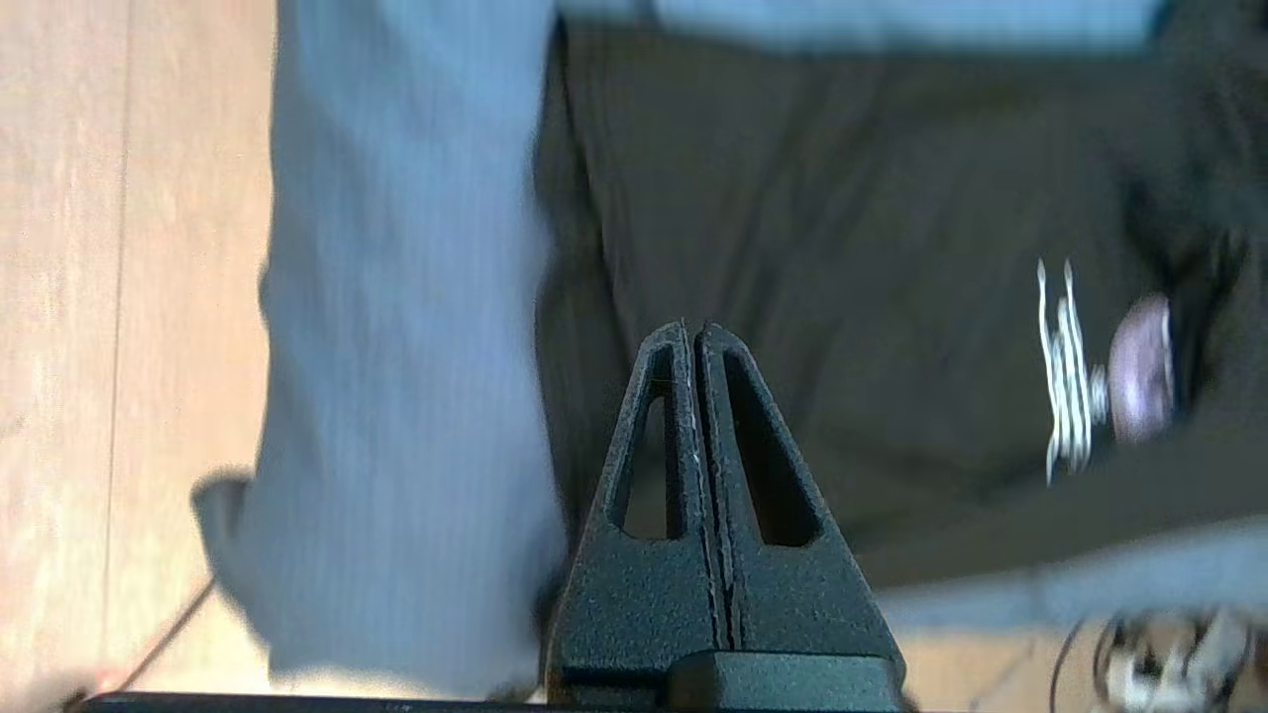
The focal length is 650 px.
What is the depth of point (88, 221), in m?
0.717
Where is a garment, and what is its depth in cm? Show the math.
Location: (825, 201)
Edge pixels: (898, 56), (914, 585)
Size in the image = √((914 − 898)² + (585 − 56)²) = 529 px
Physical size ≈ 29.1 cm
Depth = focal length × physical size / size in the image = 650 × 29.1 / 529 = 35.8 cm
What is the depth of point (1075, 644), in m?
1.004
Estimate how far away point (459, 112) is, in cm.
31.2
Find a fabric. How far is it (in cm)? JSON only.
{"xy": [384, 543], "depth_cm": 31.1}
